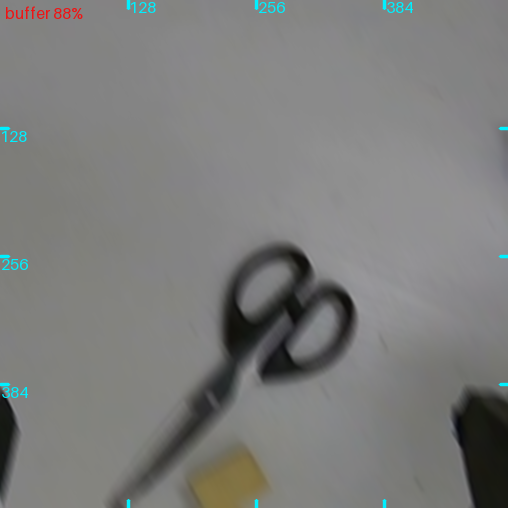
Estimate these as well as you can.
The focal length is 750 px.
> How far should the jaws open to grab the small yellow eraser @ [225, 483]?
2.2 centimeters
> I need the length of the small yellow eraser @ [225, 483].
3.4 centimeters
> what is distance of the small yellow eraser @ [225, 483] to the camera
35.1 centimeters
